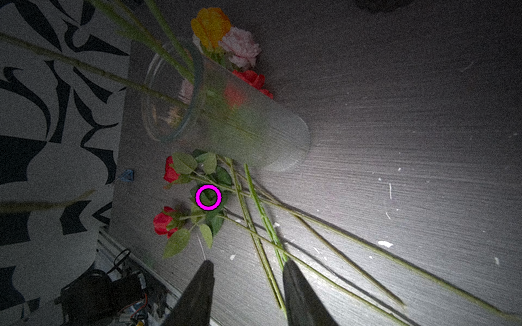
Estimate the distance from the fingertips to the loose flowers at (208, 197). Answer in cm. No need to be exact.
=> 27 centimeters
